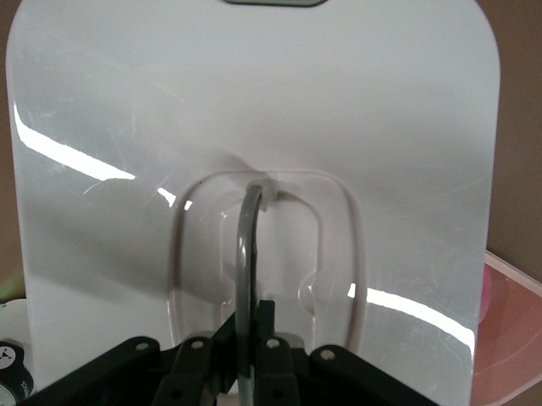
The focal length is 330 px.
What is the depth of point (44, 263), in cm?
15.9
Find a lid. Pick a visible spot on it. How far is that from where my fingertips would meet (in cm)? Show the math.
Where the fingertips would meet: pixel (253, 330), depth ~ 16.4 cm
Lid: pixel (254, 101), depth ~ 15.0 cm
Forward = object depth - fingertip depth = 15.0 - 16.4 = -1.4 cm
Right of the fingertips ~ 0.2 cm
Down from the fingertips ~ -11.0 cm
Straight-line distance = sqrt(forward**2 + right**2 + down**2) = sqrt((-1.4)**2 + 0.2**2 + (-11.0)**2) = 11.1 cm
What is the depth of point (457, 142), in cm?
16.3
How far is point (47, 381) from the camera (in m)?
0.18
